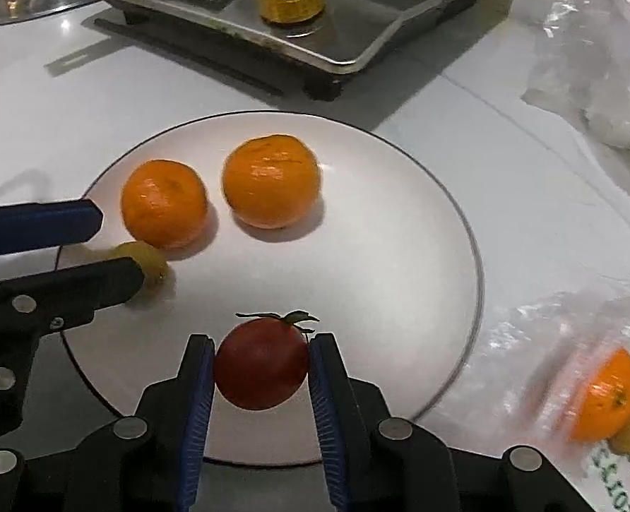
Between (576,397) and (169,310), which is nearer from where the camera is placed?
(576,397)

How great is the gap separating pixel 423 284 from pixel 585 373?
0.082 meters

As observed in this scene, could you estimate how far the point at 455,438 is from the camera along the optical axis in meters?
0.155

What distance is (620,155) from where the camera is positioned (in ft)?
1.011

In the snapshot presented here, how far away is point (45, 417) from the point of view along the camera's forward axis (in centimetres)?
14.3

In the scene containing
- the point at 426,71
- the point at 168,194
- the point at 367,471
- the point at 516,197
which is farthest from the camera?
the point at 426,71

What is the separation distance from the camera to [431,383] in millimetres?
146

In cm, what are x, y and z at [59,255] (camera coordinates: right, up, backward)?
(-10.4, -0.1, -15.6)

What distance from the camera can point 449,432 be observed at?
0.157 meters

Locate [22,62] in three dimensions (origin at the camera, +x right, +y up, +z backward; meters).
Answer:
(-0.274, 0.184, -0.313)

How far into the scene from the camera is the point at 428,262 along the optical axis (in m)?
0.191

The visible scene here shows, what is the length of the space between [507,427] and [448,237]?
0.087 meters

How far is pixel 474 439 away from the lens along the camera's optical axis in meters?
0.154

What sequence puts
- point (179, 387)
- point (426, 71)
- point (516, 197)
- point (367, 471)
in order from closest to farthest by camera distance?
point (367, 471) → point (179, 387) → point (516, 197) → point (426, 71)

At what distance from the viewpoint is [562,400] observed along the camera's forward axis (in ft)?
0.427

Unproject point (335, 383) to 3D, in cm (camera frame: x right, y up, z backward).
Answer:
(0.5, -3.0, -9.9)

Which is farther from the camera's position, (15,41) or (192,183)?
(15,41)

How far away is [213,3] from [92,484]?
27.4 cm

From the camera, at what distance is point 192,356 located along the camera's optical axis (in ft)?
0.352

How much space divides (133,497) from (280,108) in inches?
10.42

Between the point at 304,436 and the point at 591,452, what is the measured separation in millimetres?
139

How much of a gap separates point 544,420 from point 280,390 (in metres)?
0.095
